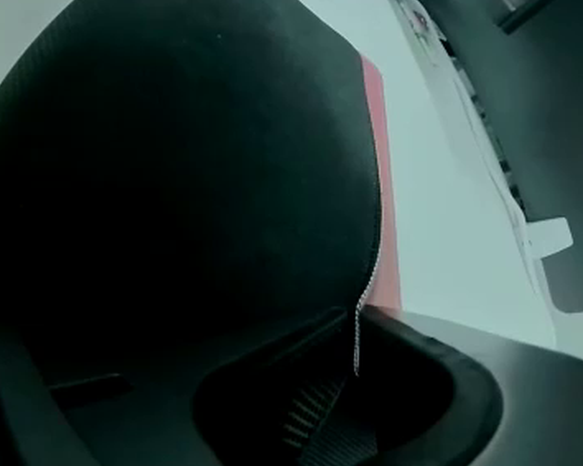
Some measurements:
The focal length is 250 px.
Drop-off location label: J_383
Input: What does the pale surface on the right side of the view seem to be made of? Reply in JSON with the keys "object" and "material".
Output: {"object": "pale surface", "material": "unclear, smooth and possibly painted or laminated"}
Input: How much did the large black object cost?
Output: Can't tell from the photo.
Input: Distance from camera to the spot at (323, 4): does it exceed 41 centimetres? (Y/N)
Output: N
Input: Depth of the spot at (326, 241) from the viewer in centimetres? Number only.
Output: 13.6
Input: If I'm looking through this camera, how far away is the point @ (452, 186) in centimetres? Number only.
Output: 18.1
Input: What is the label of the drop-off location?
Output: The drop-off location label is J_383.
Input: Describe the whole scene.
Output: A large, dark, rounded object fills much of the view, with a thin strip of pink or red showing along its right edge. Behind it is a pale surface, with a darker grey area at the upper right. Dark parts with a rounded opening, probably belonging to the gripper, run along the bottom.
